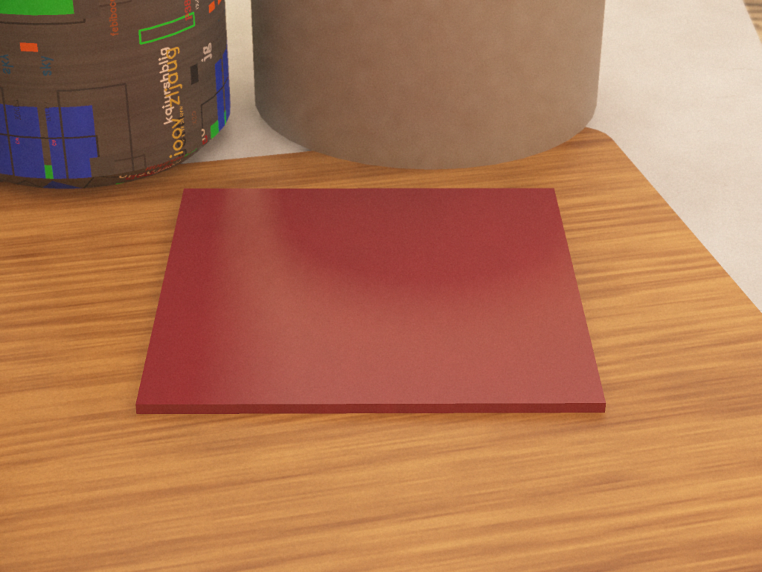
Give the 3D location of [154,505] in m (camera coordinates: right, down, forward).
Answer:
(-0.042, 0.041, 0.278)

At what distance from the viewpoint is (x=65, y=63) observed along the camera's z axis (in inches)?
14.31

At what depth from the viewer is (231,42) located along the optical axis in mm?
478

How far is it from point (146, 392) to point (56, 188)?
101 millimetres

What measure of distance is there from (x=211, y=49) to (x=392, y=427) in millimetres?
136

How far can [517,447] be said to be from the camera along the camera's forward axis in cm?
29.3

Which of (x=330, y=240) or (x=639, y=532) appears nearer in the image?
(x=639, y=532)

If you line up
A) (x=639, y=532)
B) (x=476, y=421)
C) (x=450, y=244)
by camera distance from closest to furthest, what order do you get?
(x=639, y=532), (x=476, y=421), (x=450, y=244)

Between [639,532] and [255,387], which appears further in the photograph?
[255,387]

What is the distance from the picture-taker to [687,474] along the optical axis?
0.940 feet

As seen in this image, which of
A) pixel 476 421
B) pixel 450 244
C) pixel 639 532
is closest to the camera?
pixel 639 532

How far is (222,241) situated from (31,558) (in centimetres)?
11.4

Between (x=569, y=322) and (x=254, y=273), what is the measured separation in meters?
0.07

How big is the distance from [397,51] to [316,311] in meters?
0.08

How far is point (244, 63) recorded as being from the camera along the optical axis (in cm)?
46.2

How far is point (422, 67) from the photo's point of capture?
383 millimetres

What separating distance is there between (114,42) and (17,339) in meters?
0.08

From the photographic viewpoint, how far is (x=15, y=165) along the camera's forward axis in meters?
0.38

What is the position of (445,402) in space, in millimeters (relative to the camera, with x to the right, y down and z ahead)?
(13, 24, 302)

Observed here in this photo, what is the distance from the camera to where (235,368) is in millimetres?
312

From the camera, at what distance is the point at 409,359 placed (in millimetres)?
316

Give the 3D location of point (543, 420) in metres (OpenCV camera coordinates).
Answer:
(0.033, 0.027, 0.301)
